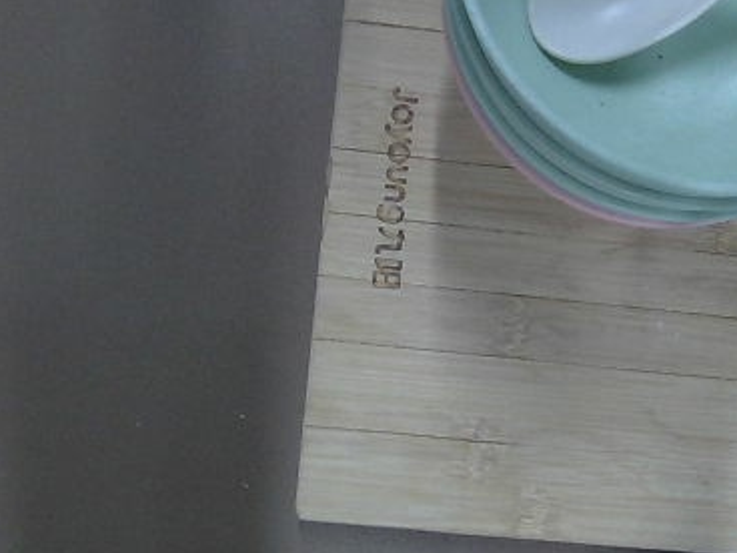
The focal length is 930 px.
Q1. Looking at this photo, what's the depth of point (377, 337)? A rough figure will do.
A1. roughly 328 mm

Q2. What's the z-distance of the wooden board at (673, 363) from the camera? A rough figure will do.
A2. roughly 322 mm

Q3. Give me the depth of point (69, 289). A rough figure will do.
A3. roughly 350 mm

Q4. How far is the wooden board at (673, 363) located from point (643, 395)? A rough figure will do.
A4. roughly 16 mm

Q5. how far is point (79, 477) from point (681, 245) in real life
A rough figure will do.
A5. roughly 234 mm

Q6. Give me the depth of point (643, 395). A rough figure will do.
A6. roughly 323 mm

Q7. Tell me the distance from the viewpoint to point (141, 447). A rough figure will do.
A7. roughly 348 mm

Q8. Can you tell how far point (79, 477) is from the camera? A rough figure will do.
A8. roughly 349 mm

